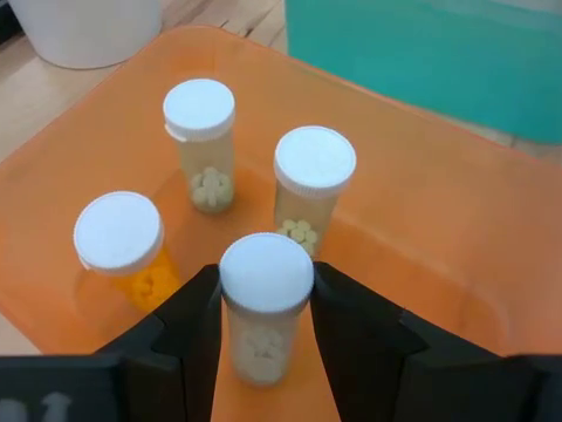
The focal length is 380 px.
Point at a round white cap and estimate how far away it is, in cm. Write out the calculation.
Location: (266, 270)
Opposite edges: (220, 273), (313, 273)
Size in pixels = 313 - 220 = 93 px
True size ~ 2.5 cm
Distance from the camera = focal length * true size / size in pixels = 380 * 2.5 / 93 = 10.2 cm
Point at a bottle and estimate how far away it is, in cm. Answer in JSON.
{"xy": [198, 103], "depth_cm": 14.0}
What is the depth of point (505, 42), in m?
0.172
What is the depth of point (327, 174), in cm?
12.2
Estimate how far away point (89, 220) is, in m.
0.115
